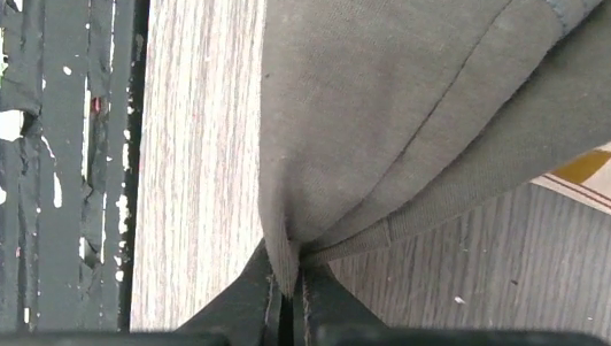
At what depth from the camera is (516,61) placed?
0.103 m

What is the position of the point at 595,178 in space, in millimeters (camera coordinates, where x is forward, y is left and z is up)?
(151, -88, -2)

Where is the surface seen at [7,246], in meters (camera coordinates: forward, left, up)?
(0.208, 0.128, -0.032)

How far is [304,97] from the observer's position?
0.354 feet

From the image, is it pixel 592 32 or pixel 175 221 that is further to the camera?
pixel 175 221

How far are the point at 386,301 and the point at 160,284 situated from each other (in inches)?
3.58

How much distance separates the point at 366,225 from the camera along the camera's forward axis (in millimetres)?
116

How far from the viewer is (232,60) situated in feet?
0.608

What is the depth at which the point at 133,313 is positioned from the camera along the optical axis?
0.204m

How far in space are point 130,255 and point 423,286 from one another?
11.7cm

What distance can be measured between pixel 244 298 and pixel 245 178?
99 millimetres

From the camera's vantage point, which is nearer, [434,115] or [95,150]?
[434,115]

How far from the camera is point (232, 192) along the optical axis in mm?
191

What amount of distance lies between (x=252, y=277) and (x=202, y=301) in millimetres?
101

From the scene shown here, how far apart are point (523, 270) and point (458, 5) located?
112 millimetres

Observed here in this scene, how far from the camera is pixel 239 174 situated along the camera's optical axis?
19.0 cm

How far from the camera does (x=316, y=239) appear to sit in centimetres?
11.4

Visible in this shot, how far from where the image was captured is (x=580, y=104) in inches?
4.31

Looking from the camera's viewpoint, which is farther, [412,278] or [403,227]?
[412,278]

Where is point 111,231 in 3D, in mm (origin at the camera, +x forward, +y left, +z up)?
(201, 79, -24)

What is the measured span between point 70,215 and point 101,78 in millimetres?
58
